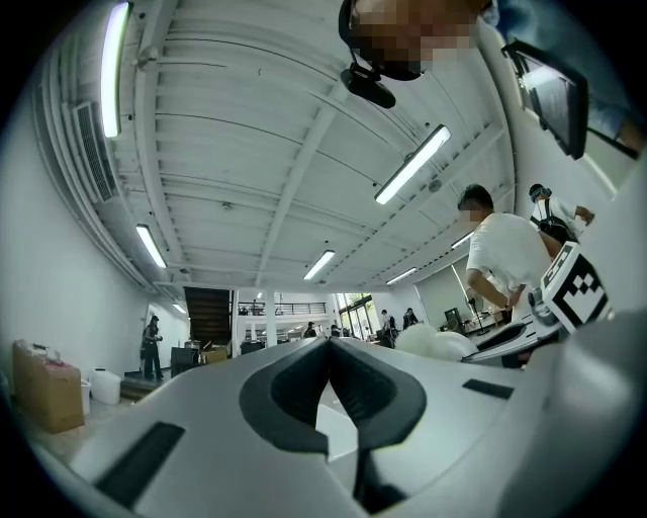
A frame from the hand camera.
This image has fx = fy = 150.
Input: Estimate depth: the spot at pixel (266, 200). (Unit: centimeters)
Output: About 192.9 centimeters
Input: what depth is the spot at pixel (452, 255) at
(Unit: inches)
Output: About 177.2 inches
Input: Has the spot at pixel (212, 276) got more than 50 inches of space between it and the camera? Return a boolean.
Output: True
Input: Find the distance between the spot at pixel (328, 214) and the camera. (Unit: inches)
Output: About 93.0 inches
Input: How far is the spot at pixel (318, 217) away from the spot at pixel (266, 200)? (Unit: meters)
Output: About 0.836 meters
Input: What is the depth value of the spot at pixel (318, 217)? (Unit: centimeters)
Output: About 236.7 centimeters
